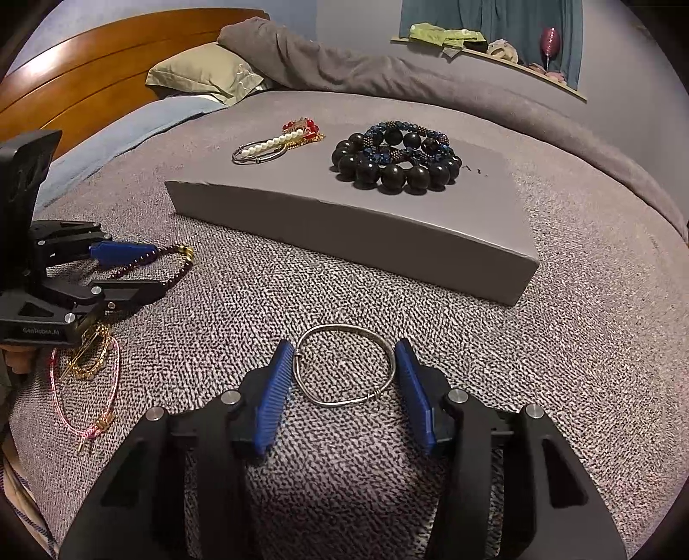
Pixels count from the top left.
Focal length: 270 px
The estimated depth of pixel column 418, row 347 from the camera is 11.5 centimeters.
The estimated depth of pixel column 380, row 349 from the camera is 11.6 centimeters.
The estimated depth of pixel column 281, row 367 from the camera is 9.7 centimeters.
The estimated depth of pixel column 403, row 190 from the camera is 14.3 centimeters.
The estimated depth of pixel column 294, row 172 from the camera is 16.4 centimeters.
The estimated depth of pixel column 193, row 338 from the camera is 11.6 centimeters.
